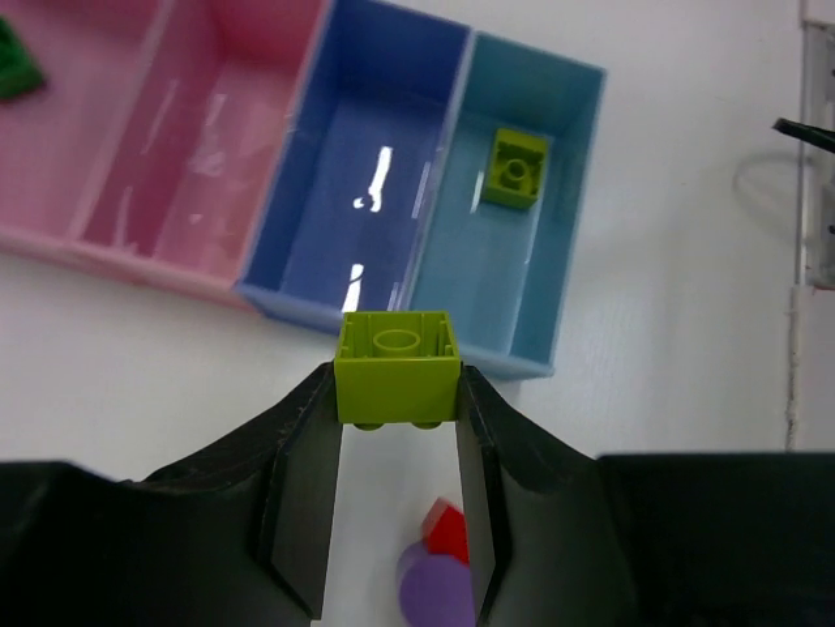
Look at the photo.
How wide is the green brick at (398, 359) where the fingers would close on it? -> about 3.1cm
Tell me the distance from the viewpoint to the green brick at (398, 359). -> about 12.7cm
